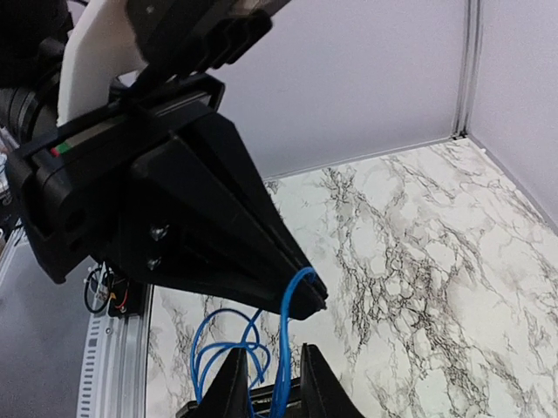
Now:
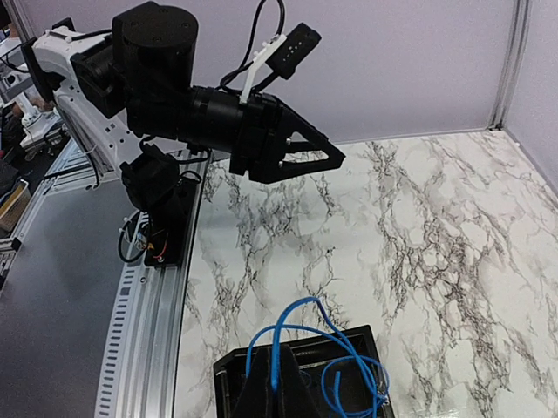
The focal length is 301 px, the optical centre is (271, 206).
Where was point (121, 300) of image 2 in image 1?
[90, 351]
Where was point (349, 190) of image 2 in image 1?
[305, 223]
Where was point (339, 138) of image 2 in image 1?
[295, 168]
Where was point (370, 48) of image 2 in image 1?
[317, 72]
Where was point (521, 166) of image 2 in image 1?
[489, 173]
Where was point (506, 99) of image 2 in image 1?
[467, 105]
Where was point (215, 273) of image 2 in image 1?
[175, 321]
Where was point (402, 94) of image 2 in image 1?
[357, 114]
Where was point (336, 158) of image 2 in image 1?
moved
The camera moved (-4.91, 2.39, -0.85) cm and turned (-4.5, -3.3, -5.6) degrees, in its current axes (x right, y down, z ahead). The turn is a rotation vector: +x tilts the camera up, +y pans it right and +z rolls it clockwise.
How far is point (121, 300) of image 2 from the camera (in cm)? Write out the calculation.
In image 1: (90, 351)
Lens distortion: too large to triangulate
Estimated depth ≈ 43.0 cm
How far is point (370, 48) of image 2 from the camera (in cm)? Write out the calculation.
In image 1: (317, 72)
Lens distortion: too large to triangulate
Estimated depth ≈ 51.1 cm
